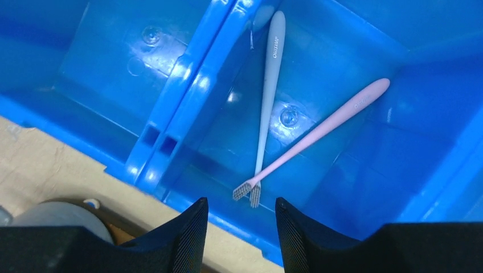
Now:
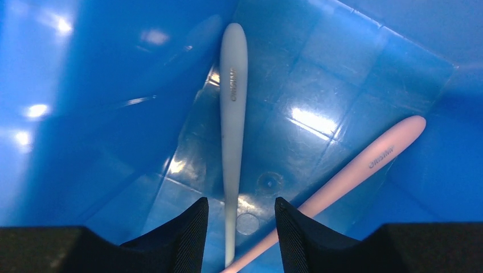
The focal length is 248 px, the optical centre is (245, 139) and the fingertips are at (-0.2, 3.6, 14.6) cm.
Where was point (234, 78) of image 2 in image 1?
[277, 43]
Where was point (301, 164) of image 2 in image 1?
[311, 105]
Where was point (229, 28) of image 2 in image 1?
[277, 13]
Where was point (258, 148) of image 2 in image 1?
[285, 91]
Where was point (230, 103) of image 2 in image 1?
[272, 59]
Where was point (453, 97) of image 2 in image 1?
[406, 68]
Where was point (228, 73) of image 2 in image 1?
[273, 39]
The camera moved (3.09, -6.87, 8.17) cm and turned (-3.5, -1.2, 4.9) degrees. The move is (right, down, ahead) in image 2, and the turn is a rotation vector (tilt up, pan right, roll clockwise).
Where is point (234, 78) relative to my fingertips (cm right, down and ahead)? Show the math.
In image 1: (277, 43)
Lens distortion: small
With the camera's turn undone = (277, 43) rotated by (3.5, 1.2, -4.9) degrees = (274, 22)
Shift in y = 22 - 78 = -56 px
Pixels from centre = 22 - 139 = -117 px
Depth = (focal length · move down - pixels from centre · move ahead) / shift = (248 · (-6.87) - (-117) · 8.17) / (-56) = (-1703.76 - (-955.89)) / (-56) = -747.87 / (-56) = 13.4 cm
Right of the camera = (x - centre x) · depth / focal length = (234 - 245) · 13.4 / 248 = -0.6 cm
Down from the camera = (y - centre y) · depth / focal length = (78 - 139) · 13.4 / 248 = -3.3 cm
From the fingertips = (right, down, depth) - fingertips = (-0.6, -3.3, 13.4) - (-0.2, 3.6, 14.6) = (-0.4, -6.9, -1.2) cm
Would closing now pinch that exact spot? no
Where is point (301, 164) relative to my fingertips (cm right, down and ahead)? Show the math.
In image 1: (311, 105)
Lens distortion: small
With the camera's turn undone = (311, 105) rotated by (3.5, 1.2, -4.9) degrees = (313, 83)
Shift in y = 83 - 164 = -81 px
Pixels from centre = 83 - 139 = -56 px
Depth = (focal length · move down - pixels from centre · move ahead) / shift = (248 · (-6.87) - (-56) · 8.17) / (-81) = (-1703.76 - (-457.52)) / (-81) = -1246.24 / (-81) = 15.4 cm
Right of the camera = (x - centre x) · depth / focal length = (301 - 245) · 15.4 / 248 = 3.5 cm
Down from the camera = (y - centre y) · depth / focal length = (164 - 139) · 15.4 / 248 = 1.6 cm
From the fingertips = (right, down, depth) - fingertips = (3.5, 1.6, 15.4) - (-0.2, 3.6, 14.6) = (3.7, -2.0, 0.8) cm
Would closing now pinch that exact spot? no
